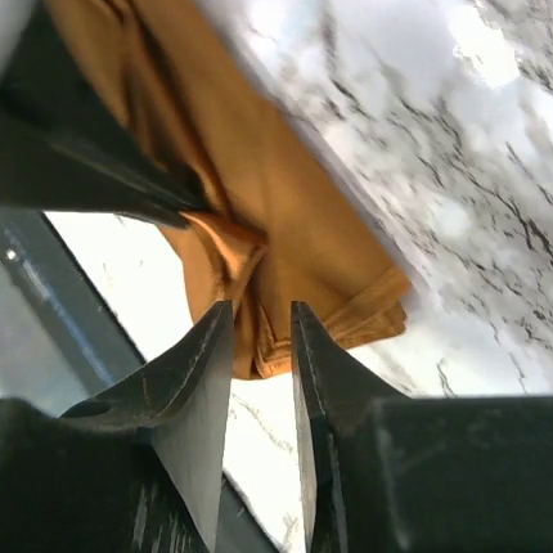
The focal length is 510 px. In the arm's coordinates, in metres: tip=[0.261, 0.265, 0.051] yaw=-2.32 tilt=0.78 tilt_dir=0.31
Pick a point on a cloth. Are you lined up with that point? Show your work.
Cloth: pixel (282, 241)
Going straight down, the gripper lands at: (316, 275)
Offset right in the picture ≈ -0.015 m
Offset up in the picture ≈ 0.008 m
Picture right, in the arm's axes = (cos(yaw), sin(yaw)) = (cos(-2.32), sin(-2.32)) = (-0.681, -0.732)
Picture up, in the arm's axes = (-sin(yaw), cos(yaw)) = (0.732, -0.681)
Move = offset right · picture right + offset up · picture up = -0.015 · (-0.681, -0.732) + 0.008 · (0.732, -0.681) = (0.016, 0.006) m
Target = tip + move = (0.261, 0.265) + (0.016, 0.006) = (0.277, 0.271) m
Length of the move = √(0.016² + 0.006²) = 0.017 m
Lined up (within 0.02 m)? 0.017 < 0.02, so yes
